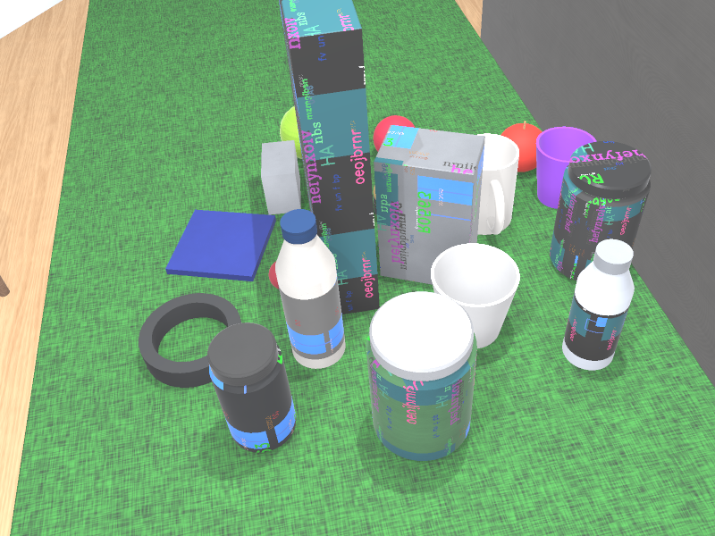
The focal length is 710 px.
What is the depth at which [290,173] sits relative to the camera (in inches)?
32.35

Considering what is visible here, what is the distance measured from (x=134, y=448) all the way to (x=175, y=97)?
59.2 cm

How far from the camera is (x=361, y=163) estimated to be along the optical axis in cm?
60.9

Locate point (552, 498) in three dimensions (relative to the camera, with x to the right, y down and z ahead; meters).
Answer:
(0.162, 0.191, 0.591)

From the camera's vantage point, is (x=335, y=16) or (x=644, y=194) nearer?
(x=335, y=16)

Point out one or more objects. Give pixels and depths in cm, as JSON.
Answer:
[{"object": "cup", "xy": [553, 168], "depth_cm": 79.1}, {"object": "block", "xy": [281, 177], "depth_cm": 82.4}, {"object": "box", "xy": [335, 138], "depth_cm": 58.7}]

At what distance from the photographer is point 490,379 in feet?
2.22

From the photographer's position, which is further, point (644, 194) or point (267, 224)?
point (267, 224)

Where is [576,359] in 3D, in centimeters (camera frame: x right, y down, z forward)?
(20.8, 8.7, 67.4)

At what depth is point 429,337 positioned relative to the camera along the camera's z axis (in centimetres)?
54.9

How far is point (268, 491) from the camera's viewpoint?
61.1 cm

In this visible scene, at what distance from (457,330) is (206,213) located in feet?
1.37

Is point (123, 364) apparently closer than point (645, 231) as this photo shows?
Yes

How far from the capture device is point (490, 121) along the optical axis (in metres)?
0.97

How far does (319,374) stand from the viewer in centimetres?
69.3

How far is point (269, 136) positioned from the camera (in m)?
0.98

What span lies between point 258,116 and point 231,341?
51.7cm

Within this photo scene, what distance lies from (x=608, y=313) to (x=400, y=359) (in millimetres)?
204
